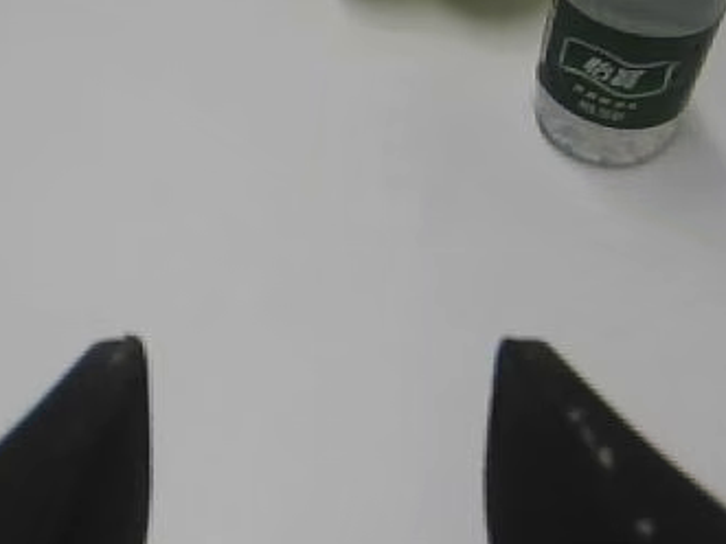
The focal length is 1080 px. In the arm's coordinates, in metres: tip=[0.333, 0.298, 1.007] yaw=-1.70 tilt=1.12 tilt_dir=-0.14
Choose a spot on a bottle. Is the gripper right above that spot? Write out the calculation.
Bottle: pixel (641, 14)
Going straight down, the gripper lands: below the image
Error right in the image ≈ 0.130 m
Error up in the image ≈ 0.247 m
Image right, in the arm's axes = (cos(yaw), sin(yaw)) = (cos(-1.70), sin(-1.70)) = (-0.129, -0.992)
Image up, in the arm's axes = (-sin(yaw), cos(yaw)) = (0.992, -0.129)
Move = error right · image right + error up · image up = 0.130 · (-0.129, -0.992) + 0.247 · (0.992, -0.129) = (0.228, -0.161) m
New position = tip + move = (0.333, 0.298) + (0.228, -0.161) = (0.561, 0.137) m
Length of the move = √(0.228² + (-0.161)²) = 0.279 m
Lined up (within 0.02 m)? 0.279 ≥ 0.02, so no
